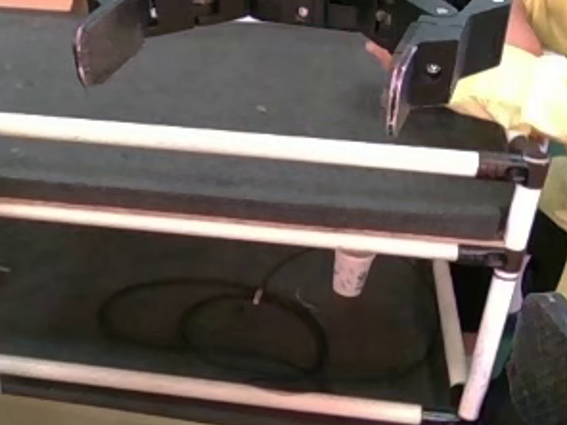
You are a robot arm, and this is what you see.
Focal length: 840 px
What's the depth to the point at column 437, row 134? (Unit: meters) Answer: 1.205 m
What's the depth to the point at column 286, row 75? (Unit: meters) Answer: 1.433 m
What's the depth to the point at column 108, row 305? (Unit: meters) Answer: 1.394 m
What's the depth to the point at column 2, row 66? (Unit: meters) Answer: 1.437 m
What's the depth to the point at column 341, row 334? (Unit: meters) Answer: 1.395 m
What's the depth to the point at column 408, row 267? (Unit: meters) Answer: 1.588 m
